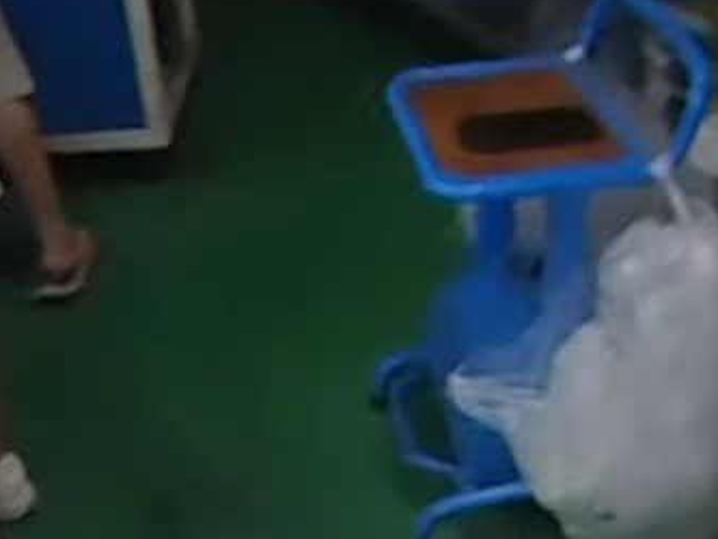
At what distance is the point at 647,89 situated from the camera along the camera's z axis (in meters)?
2.177

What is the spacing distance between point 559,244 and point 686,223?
15.7 cm

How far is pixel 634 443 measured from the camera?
141.5 cm

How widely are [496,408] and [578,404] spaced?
0.089m

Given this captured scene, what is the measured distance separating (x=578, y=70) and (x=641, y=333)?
65.8 cm

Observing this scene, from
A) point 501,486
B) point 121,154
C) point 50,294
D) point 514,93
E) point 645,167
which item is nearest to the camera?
point 645,167

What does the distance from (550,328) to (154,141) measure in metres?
1.379

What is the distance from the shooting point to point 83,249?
2.373m

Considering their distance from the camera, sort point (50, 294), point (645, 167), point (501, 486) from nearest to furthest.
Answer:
1. point (645, 167)
2. point (501, 486)
3. point (50, 294)

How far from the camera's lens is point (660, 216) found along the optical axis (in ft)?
5.079

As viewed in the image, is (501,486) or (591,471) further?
(501,486)

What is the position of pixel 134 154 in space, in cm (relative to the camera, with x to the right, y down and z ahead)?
(-47.6, -24.5, 273.9)

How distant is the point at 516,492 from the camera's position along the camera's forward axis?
1.733m

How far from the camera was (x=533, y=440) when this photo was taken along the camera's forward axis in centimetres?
143.7

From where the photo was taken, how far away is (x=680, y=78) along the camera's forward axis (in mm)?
2249

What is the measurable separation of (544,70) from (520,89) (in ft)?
0.148

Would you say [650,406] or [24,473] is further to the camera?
[24,473]

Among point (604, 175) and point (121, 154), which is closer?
point (604, 175)

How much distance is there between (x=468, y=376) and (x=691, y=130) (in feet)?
1.202

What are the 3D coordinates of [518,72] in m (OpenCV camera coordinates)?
(0.236, -0.292, 1.931)

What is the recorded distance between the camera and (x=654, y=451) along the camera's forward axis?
142.9 cm

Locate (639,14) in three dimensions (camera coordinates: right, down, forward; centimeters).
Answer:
(42.6, -38.8, 198.9)

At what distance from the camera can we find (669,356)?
4.577 feet
